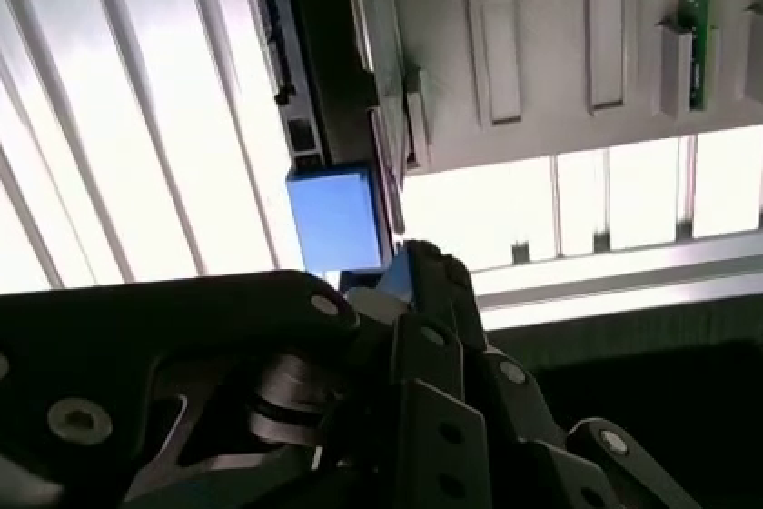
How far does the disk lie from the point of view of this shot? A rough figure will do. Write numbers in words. One hundred eighty millimetres.
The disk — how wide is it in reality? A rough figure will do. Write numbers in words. Twenty-one millimetres.
